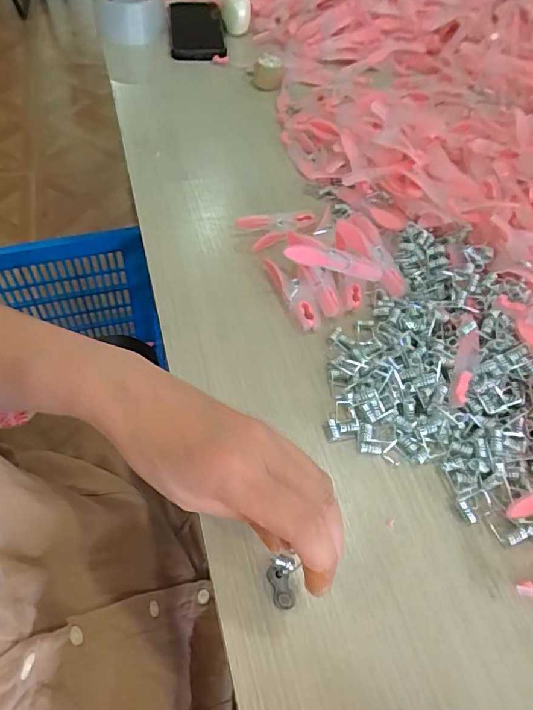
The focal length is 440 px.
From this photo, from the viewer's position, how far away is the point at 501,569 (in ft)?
0.925

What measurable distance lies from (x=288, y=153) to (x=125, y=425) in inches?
15.52

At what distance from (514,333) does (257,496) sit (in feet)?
0.836

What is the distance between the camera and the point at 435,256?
0.421 m

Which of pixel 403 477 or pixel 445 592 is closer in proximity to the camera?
pixel 445 592

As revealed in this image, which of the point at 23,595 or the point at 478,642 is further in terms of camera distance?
the point at 478,642

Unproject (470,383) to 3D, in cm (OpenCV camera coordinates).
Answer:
(13.7, 2.5, 33.8)

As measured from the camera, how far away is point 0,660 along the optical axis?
0.520 feet

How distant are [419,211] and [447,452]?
0.739ft

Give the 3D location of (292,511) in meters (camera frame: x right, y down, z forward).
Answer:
(0.008, 0.071, 0.192)

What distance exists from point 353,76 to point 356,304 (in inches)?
15.70

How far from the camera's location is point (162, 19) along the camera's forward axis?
0.621m

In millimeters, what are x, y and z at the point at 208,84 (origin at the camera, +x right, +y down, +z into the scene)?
(-84, -333, 592)

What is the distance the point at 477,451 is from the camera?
31.7cm

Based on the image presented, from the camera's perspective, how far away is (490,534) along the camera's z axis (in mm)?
295

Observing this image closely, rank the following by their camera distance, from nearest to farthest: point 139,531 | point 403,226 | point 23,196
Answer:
point 139,531 → point 403,226 → point 23,196

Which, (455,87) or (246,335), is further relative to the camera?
(455,87)

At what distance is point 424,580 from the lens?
269 mm

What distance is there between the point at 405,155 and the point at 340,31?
321mm

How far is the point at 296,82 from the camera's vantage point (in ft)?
1.988

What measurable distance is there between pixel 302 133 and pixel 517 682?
1.669ft

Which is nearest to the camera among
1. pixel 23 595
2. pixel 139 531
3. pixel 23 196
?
pixel 23 595

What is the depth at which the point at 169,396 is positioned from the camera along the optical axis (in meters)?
0.231
